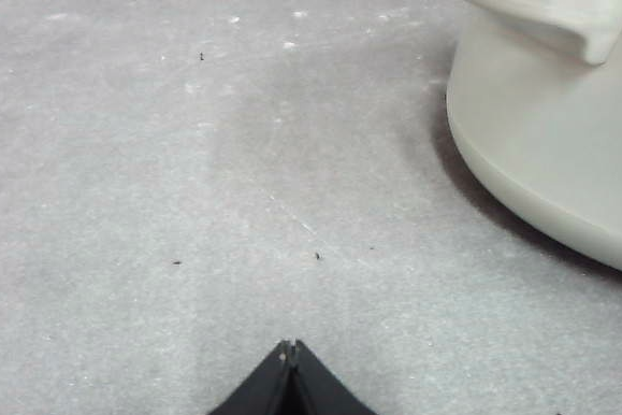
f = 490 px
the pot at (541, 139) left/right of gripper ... right
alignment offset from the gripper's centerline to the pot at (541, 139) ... right: 10.5 cm, then up: 4.7 cm
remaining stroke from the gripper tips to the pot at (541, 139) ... 9.5 cm
